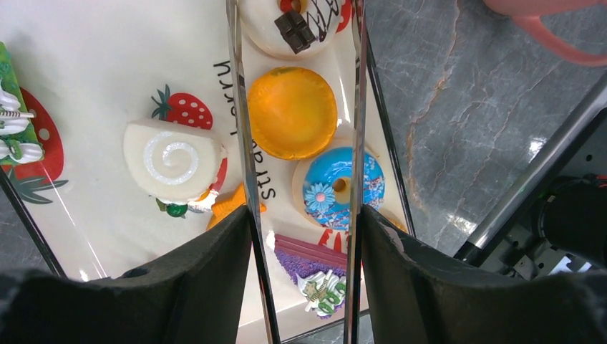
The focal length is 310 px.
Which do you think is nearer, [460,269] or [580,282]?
[580,282]

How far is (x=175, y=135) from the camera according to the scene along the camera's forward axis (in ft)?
0.63

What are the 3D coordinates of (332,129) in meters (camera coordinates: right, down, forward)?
(0.017, -0.030, 0.216)

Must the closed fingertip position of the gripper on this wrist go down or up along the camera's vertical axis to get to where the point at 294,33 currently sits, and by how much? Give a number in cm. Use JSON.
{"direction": "up", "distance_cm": 10.4}

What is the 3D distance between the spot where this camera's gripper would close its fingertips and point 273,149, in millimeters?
77

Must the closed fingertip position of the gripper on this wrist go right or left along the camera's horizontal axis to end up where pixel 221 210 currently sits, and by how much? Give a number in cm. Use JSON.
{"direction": "left", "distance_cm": 6.2}

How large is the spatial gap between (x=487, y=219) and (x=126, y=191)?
0.31m

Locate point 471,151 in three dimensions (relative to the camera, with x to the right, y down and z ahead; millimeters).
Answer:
(141, -19, 266)

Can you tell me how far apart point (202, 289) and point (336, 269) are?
0.552ft

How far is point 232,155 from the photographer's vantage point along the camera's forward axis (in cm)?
23.4

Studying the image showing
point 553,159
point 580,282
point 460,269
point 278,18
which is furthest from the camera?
point 553,159

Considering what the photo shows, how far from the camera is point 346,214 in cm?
22.3

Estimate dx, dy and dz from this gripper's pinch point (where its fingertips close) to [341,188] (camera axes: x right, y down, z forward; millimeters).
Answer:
(26, -7, 75)

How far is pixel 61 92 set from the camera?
0.680 ft

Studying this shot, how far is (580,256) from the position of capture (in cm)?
25.0

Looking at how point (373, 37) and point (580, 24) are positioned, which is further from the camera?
point (580, 24)

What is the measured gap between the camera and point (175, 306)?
0.06 m

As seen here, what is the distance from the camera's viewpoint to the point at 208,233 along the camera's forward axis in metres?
0.11

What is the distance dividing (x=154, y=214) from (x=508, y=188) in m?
0.30

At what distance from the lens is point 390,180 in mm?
246

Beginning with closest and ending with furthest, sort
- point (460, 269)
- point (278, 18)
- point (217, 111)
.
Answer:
point (460, 269), point (278, 18), point (217, 111)

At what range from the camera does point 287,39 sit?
0.629 feet

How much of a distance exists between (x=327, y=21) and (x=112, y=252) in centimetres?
22.9

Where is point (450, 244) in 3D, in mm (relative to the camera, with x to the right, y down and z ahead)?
(131, 65, 283)

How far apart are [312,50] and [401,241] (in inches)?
5.87

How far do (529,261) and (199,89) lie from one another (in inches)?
12.67

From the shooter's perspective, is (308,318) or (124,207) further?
(308,318)
